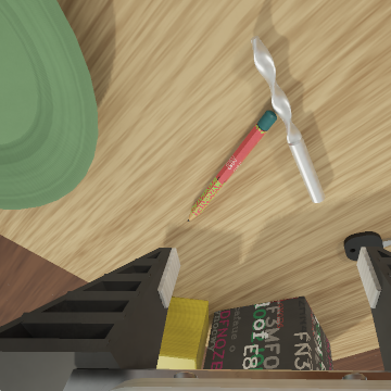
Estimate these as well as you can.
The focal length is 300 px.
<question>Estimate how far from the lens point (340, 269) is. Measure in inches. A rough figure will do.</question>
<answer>9</answer>
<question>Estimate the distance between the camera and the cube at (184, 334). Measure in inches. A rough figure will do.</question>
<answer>10</answer>
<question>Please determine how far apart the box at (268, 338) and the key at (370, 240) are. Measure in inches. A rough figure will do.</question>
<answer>5</answer>
